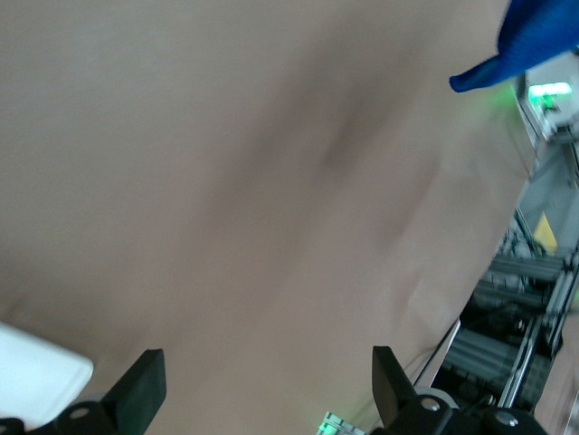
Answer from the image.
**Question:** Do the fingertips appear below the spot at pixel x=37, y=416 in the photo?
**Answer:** No.

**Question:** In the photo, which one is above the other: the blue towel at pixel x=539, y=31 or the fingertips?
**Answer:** The blue towel at pixel x=539, y=31 appears above the fingertips in the photo.

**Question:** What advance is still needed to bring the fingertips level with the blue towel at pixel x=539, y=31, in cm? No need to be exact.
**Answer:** Still 15 cm.

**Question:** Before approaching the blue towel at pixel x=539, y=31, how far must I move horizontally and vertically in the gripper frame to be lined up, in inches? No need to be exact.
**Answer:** It's 9 in right and 8 in up in the gripper's frame.

